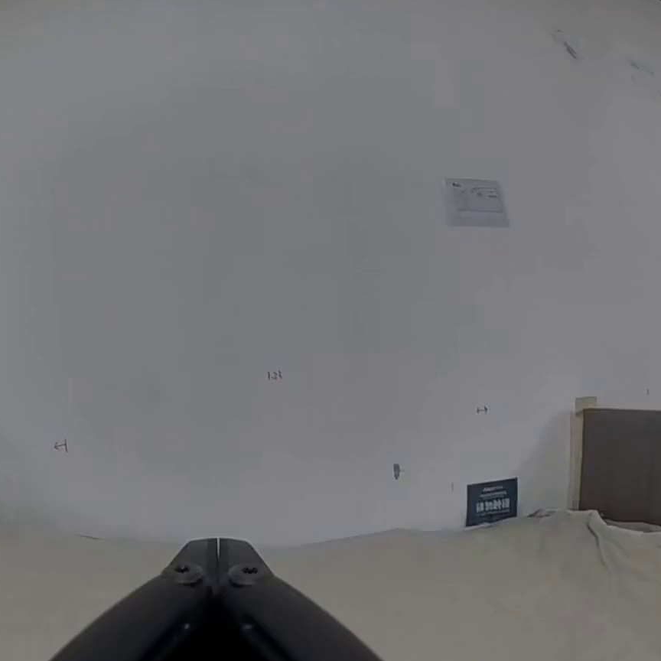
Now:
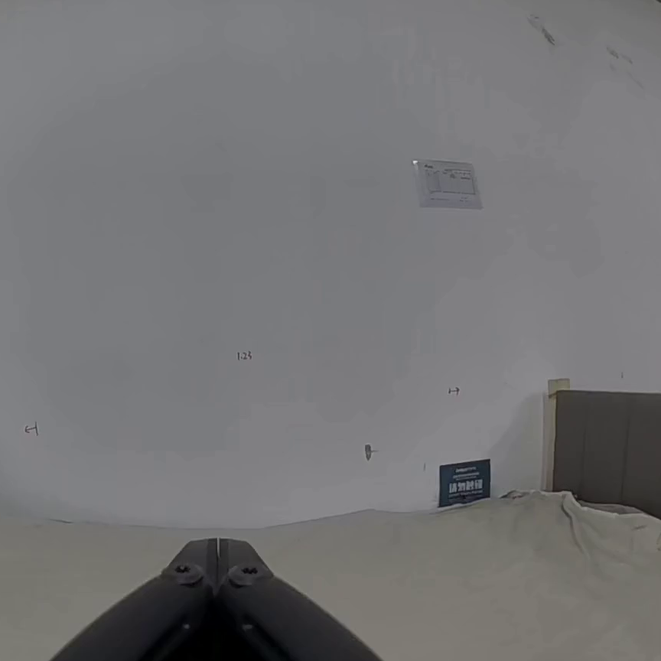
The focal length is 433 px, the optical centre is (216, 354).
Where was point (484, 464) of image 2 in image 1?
[511, 483]
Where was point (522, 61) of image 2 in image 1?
[544, 76]
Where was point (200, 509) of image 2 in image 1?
[228, 527]
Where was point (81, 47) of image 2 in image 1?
[108, 66]
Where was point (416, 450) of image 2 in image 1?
[442, 469]
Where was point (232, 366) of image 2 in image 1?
[262, 386]
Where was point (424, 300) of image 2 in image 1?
[451, 319]
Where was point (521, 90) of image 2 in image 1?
[543, 105]
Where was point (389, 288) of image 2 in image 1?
[416, 308]
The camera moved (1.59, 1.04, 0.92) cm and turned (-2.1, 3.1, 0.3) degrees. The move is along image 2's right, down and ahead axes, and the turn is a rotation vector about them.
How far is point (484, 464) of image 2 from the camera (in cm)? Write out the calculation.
Same point in image 1: (511, 483)
Lens distortion: too large to triangulate
Depth by eye: about 111.9 cm
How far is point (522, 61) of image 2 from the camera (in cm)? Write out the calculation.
Same point in image 1: (544, 76)
Lens distortion: too large to triangulate
Depth by eye: about 114.3 cm
